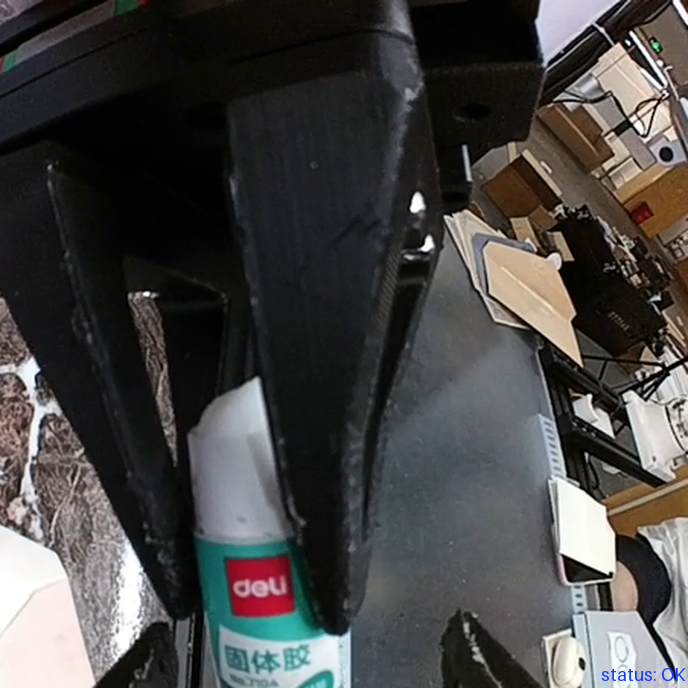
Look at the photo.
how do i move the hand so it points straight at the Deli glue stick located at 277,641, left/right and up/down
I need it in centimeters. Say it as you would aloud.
one centimetre to the left, then two centimetres up
